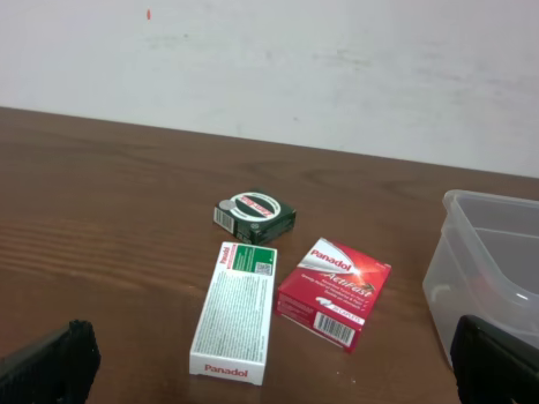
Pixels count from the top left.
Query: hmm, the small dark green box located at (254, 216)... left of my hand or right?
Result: Easy: left.
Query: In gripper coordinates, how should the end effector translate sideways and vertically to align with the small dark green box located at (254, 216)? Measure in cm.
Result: Move the gripper 1.2 cm left and 10.6 cm down.
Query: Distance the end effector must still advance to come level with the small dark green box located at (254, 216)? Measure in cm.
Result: That'd be 26.8 cm.
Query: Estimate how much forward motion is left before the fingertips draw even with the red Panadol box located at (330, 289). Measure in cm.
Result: 17.0 cm ahead.
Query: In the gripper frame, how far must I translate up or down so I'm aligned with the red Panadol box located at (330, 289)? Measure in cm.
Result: The gripper's vertical error to the red Panadol box located at (330, 289), expressed in its own frame, is 12.1 cm down.
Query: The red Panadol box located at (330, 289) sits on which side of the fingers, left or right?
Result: The red Panadol box located at (330, 289)? right.
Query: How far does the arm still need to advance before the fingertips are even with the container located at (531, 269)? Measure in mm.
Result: Approx. 220 mm.
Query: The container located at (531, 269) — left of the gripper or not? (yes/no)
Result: No
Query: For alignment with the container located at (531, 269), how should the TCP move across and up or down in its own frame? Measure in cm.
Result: In the gripper's frame, pointing the fingers straight at the container located at (531, 269) calls for a shift of 25.2 cm right and 13.8 cm down.
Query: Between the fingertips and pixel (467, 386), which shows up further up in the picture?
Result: The fingertips are further up in the picture.
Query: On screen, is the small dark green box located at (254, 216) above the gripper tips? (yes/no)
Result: Yes.
